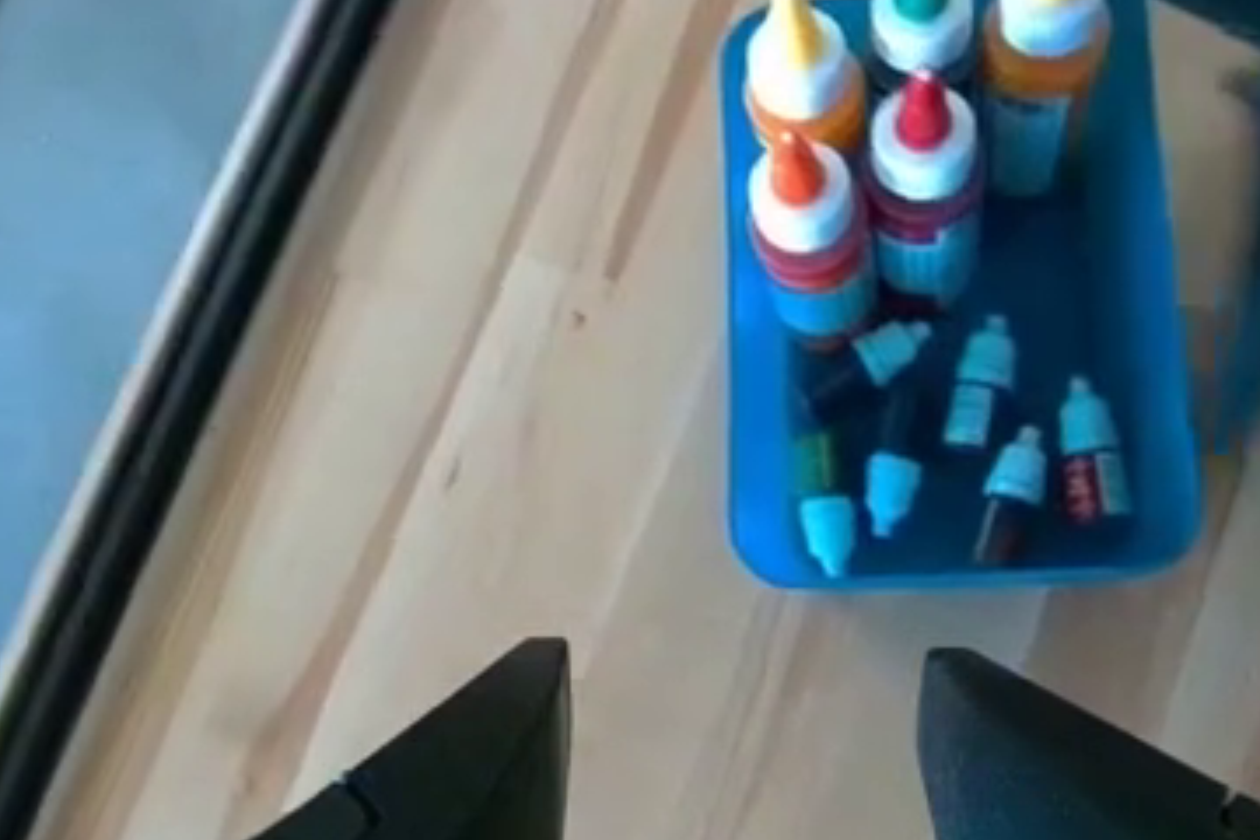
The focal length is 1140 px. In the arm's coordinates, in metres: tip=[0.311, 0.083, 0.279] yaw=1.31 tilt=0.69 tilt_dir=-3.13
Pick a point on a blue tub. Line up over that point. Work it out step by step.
Blue tub: at (1079, 250)
Where the gripper would land: (882, 820)
Error right in the image ~ 0.078 m
Error up in the image ~ 0.182 m
Image right, in the arm's axes = (cos(yaw), sin(yaw)) = (cos(1.31), sin(1.31)) = (0.258, 0.966)
Image up, in the arm's axes = (-sin(yaw), cos(yaw)) = (-0.966, 0.258)
Move = error right * image right + error up * image up = 0.078 * (0.258, 0.966) + 0.182 * (-0.966, 0.258) = (-0.156, 0.122) m
New position = tip + move = (0.311, 0.083) + (-0.156, 0.122) = (0.155, 0.205) m
Length of the move = sqrt((-0.156)**2 + 0.122**2) = 0.198 m
Lined up already (within 0.02 m)? 0.198 >= 0.02, so no
